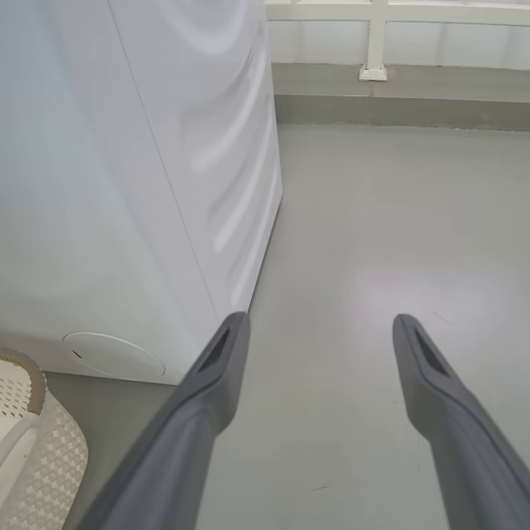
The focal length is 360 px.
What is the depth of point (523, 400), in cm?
40.2
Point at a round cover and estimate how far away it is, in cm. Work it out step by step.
Pixel: (112, 355)
Edges: (65, 336), (160, 376)
Size in pixels = sqrt((160 - 65)^2 + (376 - 336)^2) = 103 px
Real size: about 10.5 cm
Distance from the camera = focal length * real size / size in pixels = 360 * 10.5 / 103 = 36.7 cm
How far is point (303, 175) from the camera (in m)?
0.75
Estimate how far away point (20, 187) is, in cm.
22.0
